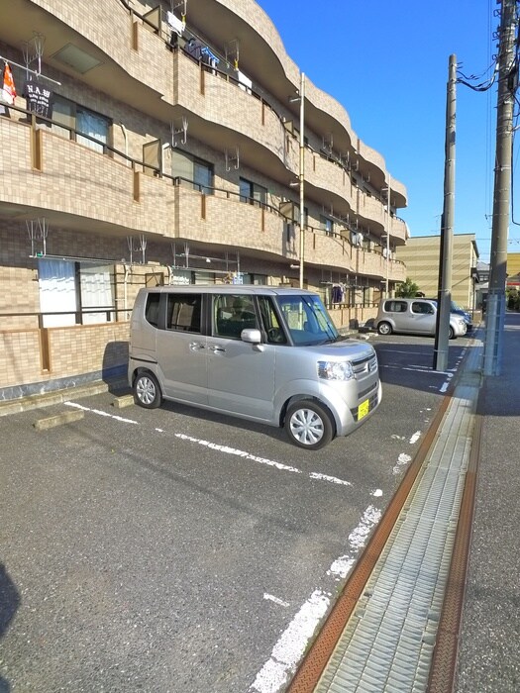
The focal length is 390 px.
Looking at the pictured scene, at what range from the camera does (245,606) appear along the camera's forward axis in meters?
2.16

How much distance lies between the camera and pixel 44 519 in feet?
9.77

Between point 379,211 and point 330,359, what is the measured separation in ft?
65.3

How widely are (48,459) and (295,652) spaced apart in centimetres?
321

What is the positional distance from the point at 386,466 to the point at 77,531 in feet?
9.55

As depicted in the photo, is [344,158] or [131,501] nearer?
[131,501]

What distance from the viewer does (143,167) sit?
8.52m

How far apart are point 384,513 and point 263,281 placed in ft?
35.5

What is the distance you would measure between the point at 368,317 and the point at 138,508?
20.8m

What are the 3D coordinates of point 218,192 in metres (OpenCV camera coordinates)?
(-1.17, -4.35, 11.06)

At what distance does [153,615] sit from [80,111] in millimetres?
8469

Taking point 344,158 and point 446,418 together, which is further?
point 344,158

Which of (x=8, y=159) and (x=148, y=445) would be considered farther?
(x=8, y=159)

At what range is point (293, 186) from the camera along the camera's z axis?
14.2 meters

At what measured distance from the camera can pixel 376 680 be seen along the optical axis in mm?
1777

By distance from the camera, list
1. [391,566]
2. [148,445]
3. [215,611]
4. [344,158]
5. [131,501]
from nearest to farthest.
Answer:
[215,611] < [391,566] < [131,501] < [148,445] < [344,158]

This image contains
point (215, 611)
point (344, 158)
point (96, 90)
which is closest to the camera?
point (215, 611)

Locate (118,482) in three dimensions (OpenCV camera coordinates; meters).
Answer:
(-1.29, 1.24, 3.57)

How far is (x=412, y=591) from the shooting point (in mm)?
2328

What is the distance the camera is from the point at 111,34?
656cm

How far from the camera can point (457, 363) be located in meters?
10.4

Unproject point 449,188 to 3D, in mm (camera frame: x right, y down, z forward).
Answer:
(4325, -3611, 8961)

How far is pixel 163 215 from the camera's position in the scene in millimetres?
8164
